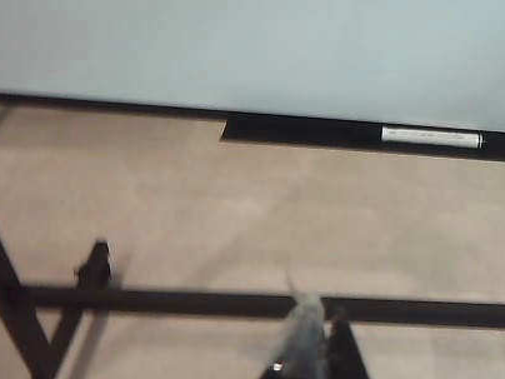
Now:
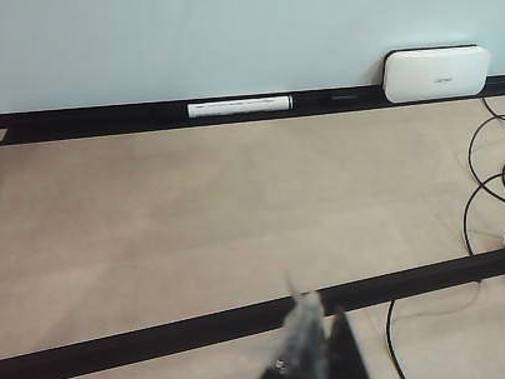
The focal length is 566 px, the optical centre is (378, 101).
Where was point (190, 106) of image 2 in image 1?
[384, 130]
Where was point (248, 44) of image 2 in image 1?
[451, 82]
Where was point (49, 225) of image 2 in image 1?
[232, 153]
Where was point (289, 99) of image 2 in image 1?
[479, 138]
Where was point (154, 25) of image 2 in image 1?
[368, 54]
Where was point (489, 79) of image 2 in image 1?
out of view
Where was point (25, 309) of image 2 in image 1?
[203, 226]
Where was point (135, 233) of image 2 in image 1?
[300, 178]
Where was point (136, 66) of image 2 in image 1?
[345, 87]
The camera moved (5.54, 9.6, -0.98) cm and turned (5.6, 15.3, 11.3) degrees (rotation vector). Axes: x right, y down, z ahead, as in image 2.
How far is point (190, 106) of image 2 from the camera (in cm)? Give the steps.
Same point in image 1: (384, 130)
Lens distortion: small
With the camera's turn undone = (384, 130) rotated by (-5.6, -15.3, -11.3) degrees = (241, 201)
Shift in y = 201 - 106 = 95 px
Pixels from centre = 201 - 101 = 100 px
Depth = (focal length × move down - pixels from centre × move ahead) / shift = (566 × 9.6 - 100 × (-0.98)) / 95 = (5433.6 - (-98)) / 95 = 5531.6 / 95 = 58.2 cm
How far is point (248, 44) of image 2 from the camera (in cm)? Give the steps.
Same point in image 1: (451, 82)
Lens distortion: small
With the camera's turn undone = (451, 82) rotated by (-5.6, -15.3, -11.3) degrees = (300, 138)
Shift in y = 138 - 44 = 94 px
Pixels from centre = 138 - 101 = 37 px
Depth = (focal length × move down - pixels from centre × move ahead) / shift = (566 × 9.6 - 37 × (-0.98)) / 94 = (5433.6 - (-36.26)) / 94 = 5469.86 / 94 = 58.2 cm
